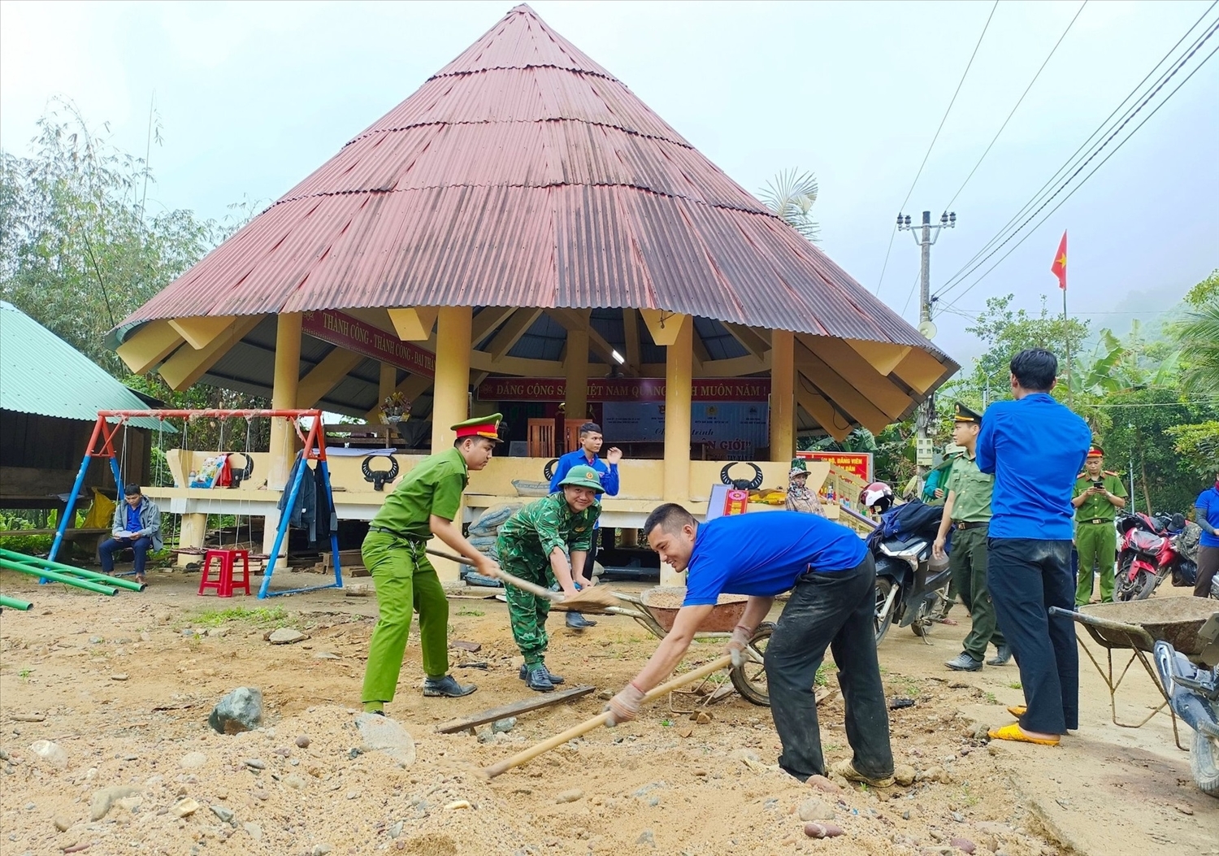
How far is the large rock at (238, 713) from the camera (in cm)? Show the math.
Opposite edges: (208, 717), (262, 717)
Actual size ≈ 27.8 cm
Apparent size = 262 - 208 = 54 px
Focal length ≈ 900 px
Depth = focal length × actual size / apparent size = 900 × 27.8 / 54 = 463.3 cm
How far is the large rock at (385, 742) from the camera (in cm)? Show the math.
Opposite edges: (355, 722), (415, 750)
Actual size ≈ 30.0 cm
Apparent size = √((415 - 355)² + (750 - 722)²) = 66 px
Depth = focal length × actual size / apparent size = 900 × 30.0 / 66 = 409.1 cm
